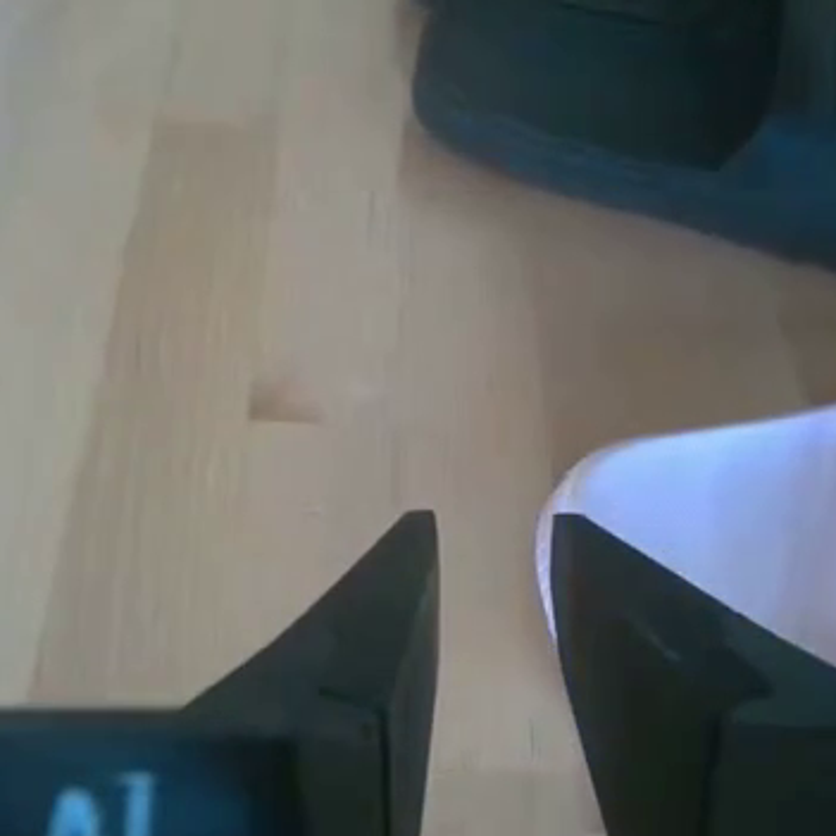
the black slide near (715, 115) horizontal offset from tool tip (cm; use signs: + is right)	+9.8
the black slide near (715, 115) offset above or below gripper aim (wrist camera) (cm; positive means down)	-6.5
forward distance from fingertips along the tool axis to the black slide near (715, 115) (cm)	22.3
